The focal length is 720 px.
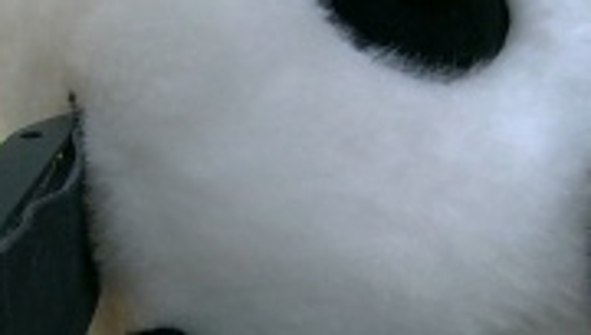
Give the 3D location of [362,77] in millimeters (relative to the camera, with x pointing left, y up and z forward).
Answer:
(-8, 10, 81)

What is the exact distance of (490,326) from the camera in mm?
85

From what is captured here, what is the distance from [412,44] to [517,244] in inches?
1.03

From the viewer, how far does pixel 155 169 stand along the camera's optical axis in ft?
0.278

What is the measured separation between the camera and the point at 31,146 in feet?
0.279

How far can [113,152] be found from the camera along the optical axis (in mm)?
87

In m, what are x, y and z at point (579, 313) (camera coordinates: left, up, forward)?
(-0.034, -0.018, 0.089)

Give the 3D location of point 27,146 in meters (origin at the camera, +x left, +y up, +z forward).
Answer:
(0.033, 0.003, 0.085)

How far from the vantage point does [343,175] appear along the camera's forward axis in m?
0.081

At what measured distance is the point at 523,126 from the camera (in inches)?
3.29

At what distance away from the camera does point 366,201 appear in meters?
0.081

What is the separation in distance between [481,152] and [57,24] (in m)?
0.057

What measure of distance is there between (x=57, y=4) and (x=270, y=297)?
0.157 ft

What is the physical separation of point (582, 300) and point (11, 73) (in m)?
0.084

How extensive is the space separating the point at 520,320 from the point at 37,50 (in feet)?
0.237

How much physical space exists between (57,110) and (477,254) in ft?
0.188

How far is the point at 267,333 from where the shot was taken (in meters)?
0.084

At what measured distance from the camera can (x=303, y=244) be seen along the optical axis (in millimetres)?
81
